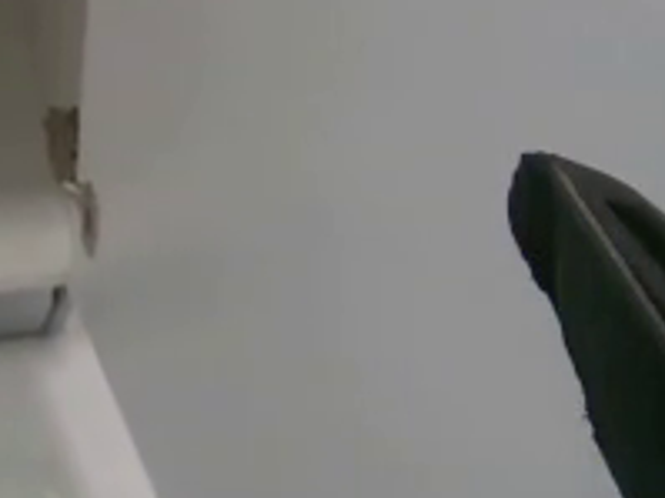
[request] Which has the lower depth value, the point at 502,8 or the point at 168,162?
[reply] The closer one is the point at 502,8.
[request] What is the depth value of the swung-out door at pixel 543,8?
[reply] 283 millimetres, roughly.
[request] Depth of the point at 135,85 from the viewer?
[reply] Somewhere near 586 millimetres.
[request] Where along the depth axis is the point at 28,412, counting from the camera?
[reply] It's roughly 813 millimetres from the lens.
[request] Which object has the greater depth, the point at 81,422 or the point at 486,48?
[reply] The point at 81,422 sits farther back.
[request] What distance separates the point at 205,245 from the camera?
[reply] I'd estimate 532 millimetres.
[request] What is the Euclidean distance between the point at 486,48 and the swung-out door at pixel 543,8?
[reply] Straight line: 25 millimetres.
